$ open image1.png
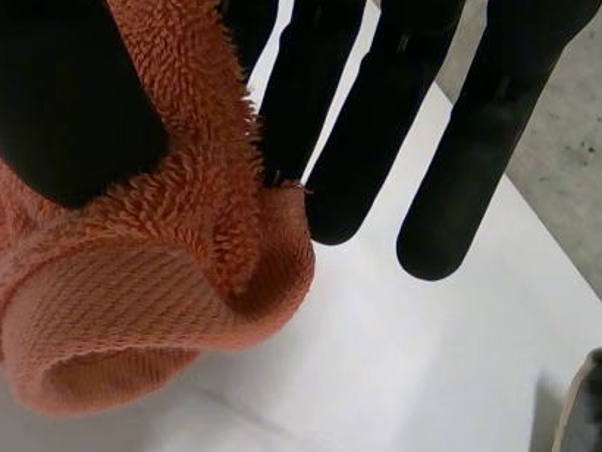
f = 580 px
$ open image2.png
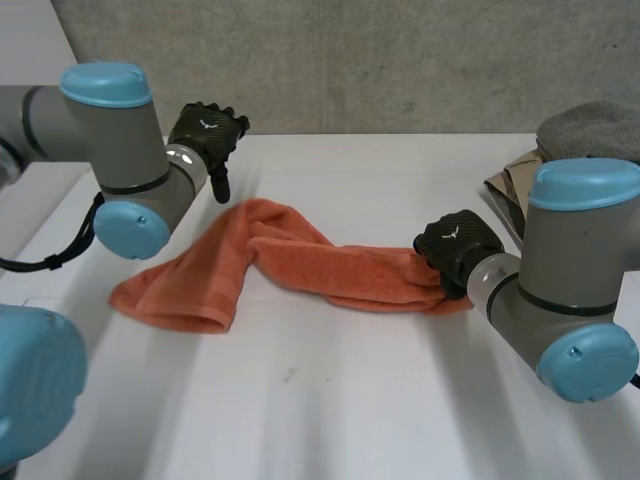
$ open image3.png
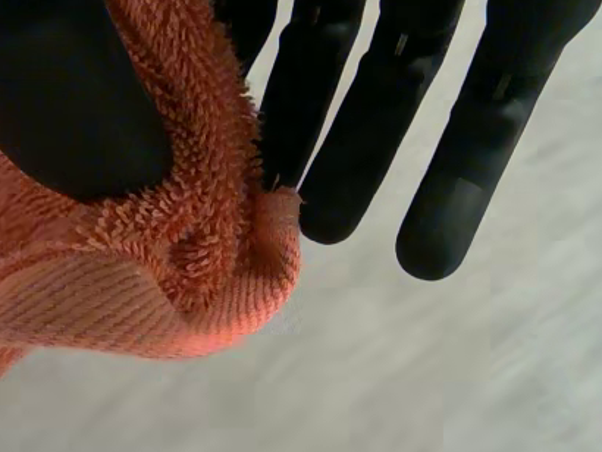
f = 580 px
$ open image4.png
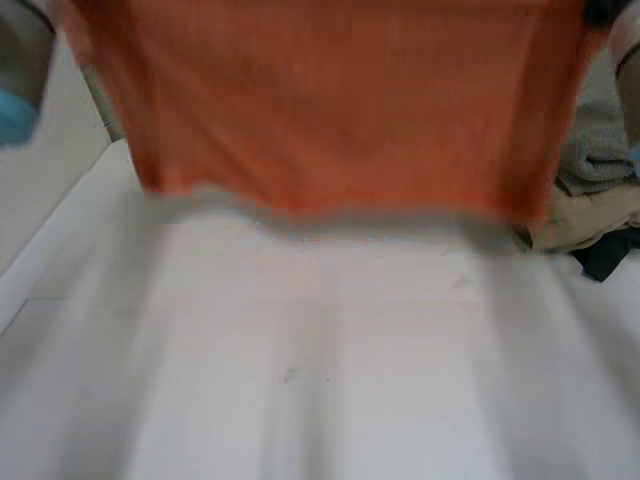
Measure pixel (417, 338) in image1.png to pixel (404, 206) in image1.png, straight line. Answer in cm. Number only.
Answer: 11.8
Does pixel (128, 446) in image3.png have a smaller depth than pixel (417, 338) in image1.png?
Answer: no
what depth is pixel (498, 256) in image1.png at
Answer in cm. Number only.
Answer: 47.7
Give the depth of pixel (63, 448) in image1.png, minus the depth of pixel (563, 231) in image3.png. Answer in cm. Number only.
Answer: -44.9
